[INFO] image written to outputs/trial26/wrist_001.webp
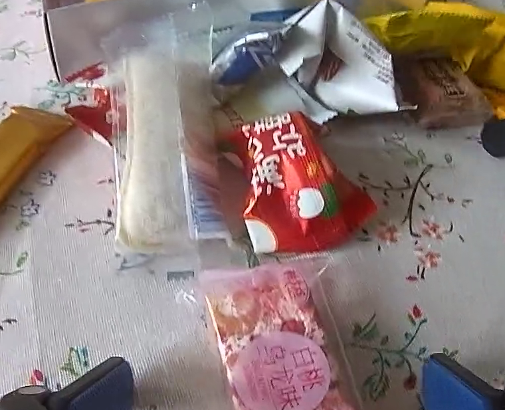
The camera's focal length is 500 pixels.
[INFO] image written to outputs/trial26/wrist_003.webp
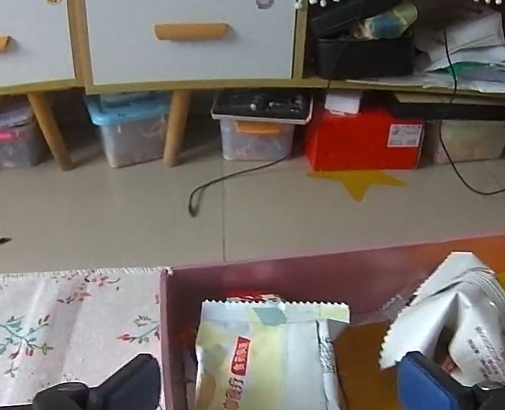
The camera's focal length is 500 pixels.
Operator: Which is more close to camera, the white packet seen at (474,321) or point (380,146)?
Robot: white packet seen at (474,321)
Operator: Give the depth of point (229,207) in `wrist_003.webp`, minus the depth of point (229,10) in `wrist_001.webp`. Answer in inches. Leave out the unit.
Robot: 25.5
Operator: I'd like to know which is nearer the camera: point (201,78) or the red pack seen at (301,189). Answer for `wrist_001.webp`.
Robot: red pack seen at (301,189)
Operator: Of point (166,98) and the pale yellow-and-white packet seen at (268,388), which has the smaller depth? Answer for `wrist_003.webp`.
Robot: pale yellow-and-white packet seen at (268,388)
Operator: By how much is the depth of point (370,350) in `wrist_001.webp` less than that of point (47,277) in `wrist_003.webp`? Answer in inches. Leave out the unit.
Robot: 4.7
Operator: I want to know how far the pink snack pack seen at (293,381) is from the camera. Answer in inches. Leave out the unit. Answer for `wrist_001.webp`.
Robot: 5.3
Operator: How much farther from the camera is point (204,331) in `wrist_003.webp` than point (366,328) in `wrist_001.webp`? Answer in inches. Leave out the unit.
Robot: 1.3
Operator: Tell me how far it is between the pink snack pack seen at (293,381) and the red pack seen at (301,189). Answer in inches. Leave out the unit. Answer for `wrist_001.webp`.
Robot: 2.8
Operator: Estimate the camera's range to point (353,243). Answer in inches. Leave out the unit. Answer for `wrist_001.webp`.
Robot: 7.7
